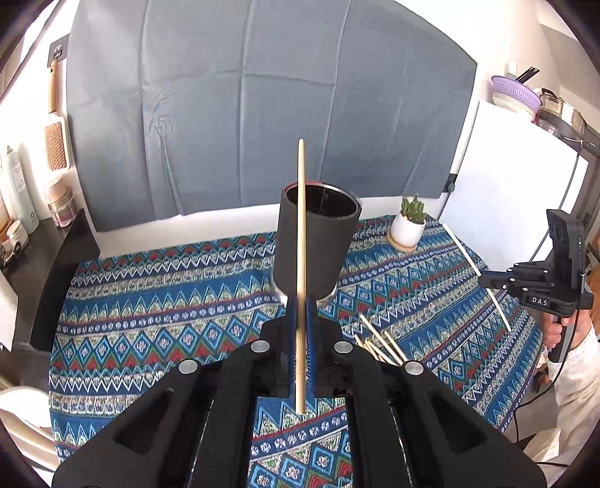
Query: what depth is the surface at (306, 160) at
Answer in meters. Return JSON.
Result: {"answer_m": 0.526}
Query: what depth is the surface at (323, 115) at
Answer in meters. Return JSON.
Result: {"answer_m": 0.463}
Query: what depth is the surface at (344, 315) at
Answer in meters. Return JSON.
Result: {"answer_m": 0.352}
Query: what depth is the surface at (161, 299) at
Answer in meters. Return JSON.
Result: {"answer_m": 0.318}
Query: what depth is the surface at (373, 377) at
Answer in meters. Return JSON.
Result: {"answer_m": 0.064}
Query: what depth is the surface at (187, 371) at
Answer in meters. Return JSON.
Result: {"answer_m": 0.064}
